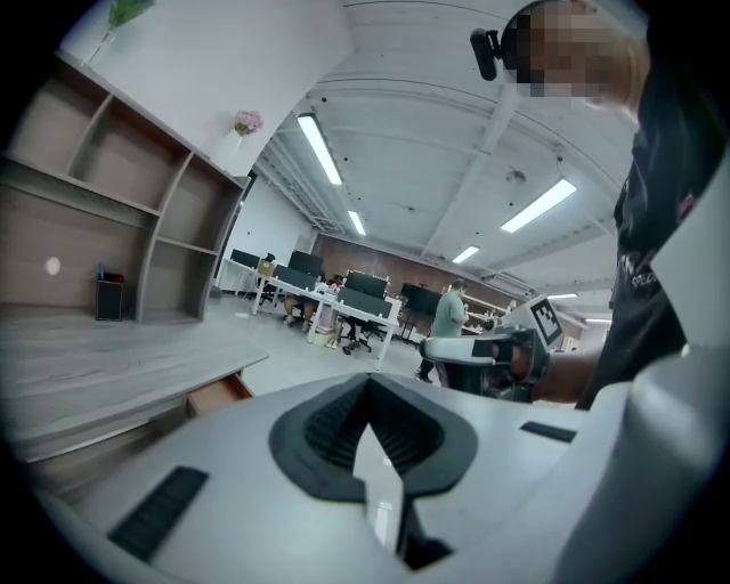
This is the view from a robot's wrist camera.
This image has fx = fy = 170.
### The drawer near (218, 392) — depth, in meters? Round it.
Around 0.37 m.

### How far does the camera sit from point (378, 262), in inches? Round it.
Around 183 in.

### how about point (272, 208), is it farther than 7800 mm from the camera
No.

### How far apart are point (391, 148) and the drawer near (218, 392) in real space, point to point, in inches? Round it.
Around 103 in.

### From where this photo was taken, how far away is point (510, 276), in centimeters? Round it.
Around 374 cm.

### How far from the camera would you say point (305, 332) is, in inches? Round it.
Around 111 in.

